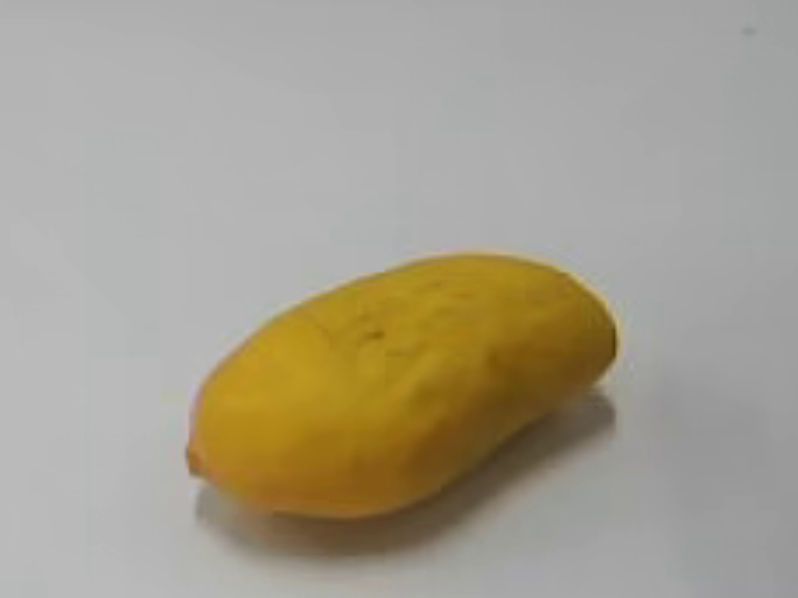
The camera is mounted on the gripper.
How wide is the mango, for grasping purposes? -> 6.0 cm.
wondering how long the mango is -> 11.3 cm.
